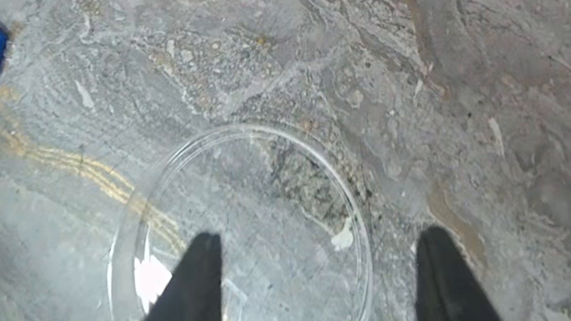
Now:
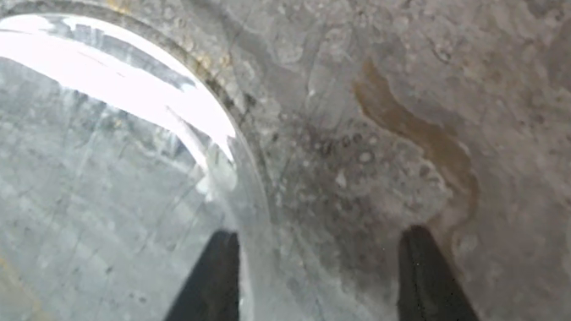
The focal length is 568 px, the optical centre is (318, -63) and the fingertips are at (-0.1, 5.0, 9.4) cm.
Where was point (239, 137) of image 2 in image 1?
[359, 214]
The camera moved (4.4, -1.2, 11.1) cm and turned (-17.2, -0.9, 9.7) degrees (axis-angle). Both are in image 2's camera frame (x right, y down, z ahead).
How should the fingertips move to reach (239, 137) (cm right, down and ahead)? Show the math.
In image 1: (359, 214)
Lens distortion: small
With the camera's turn undone = (359, 214) rotated by (17.2, 0.9, -9.7) degrees = (392, 16)
Parallax in x = 392 - 239 = 153 px
Pixels from centre = 392 - 318 = 74 px
Depth = (focal length * move right - pixels from centre * move ahead) / parallax = (568 * 4.4 - 74 * 11.1) / 153 = (2499.2 - 821.4) / 153 = 1677.8 / 153 = 11.0 cm
Right of the camera ~ -1.5 cm
Down from the camera ~ 3.6 cm
Offset = (right, down, depth) - fingertips = (-1.5, 3.6, 11.0) - (-0.1, 5.0, 9.4) = (-1.4, -1.4, 1.6) cm
If I closed now, would that point be between the fingertips? no
